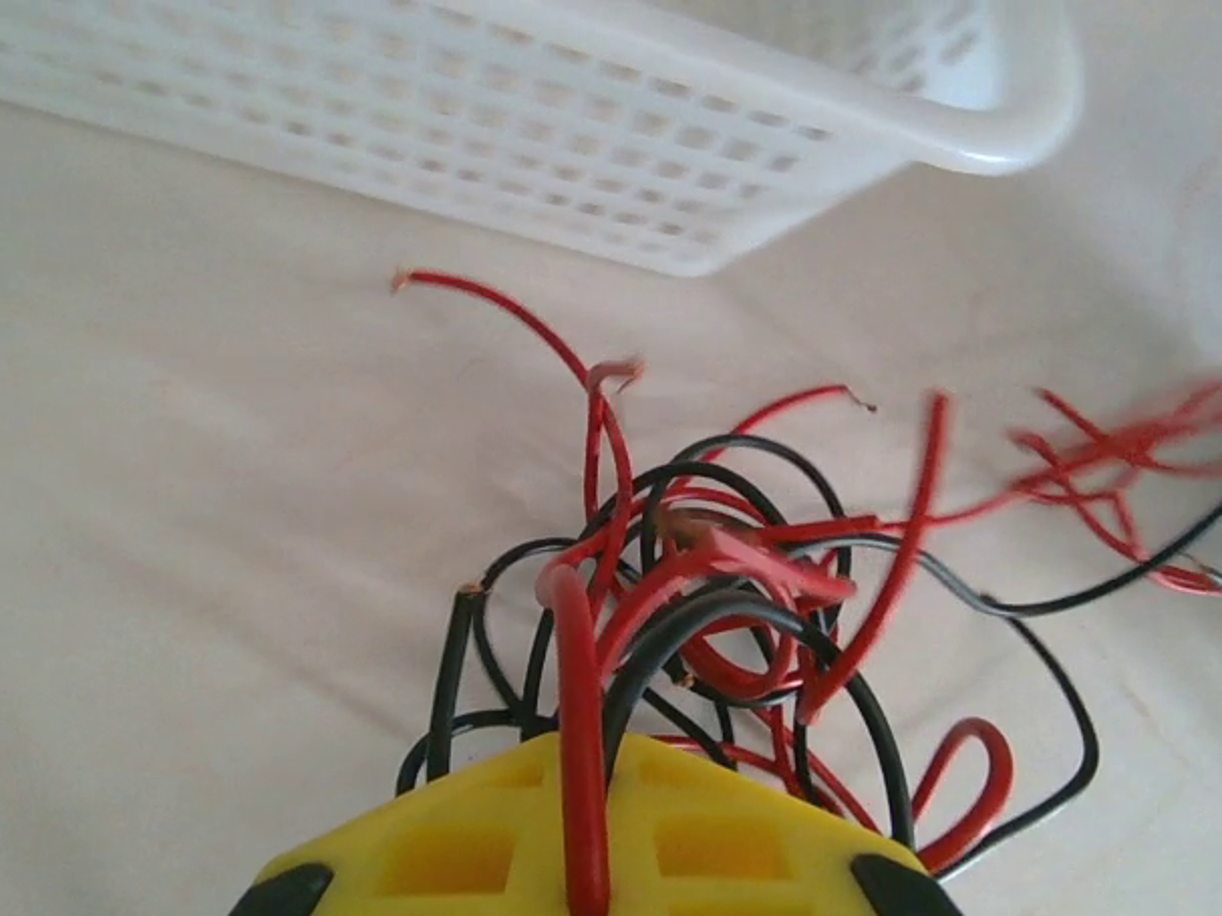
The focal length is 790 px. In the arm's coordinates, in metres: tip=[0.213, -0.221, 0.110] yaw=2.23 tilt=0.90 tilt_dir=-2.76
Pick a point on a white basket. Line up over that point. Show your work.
White basket: at (538, 141)
Going straight down, the gripper lands at: (456, 796)
Error right in the picture ≈ 0.000 m
Error up in the picture ≈ 0.133 m
Picture right, in the arm's axes = (cos(yaw), sin(yaw)) = (cos(2.23), sin(2.23)) = (-0.612, 0.790)
Picture up, in the arm's axes = (-sin(yaw), cos(yaw)) = (-0.790, -0.612)
Move = error right × picture right + error up × picture up = 0.000 × (-0.612, 0.790) + 0.133 × (-0.790, -0.612) = (-0.105, -0.081) m
Target = tip + move = (0.213, -0.221) + (-0.105, -0.081) = (0.108, -0.302) m
Distance to move = √((-0.105)² + (-0.081)²) = 0.133 m
Lined up to begin with (within 0.02 m)? 0.133 ≥ 0.02, so no
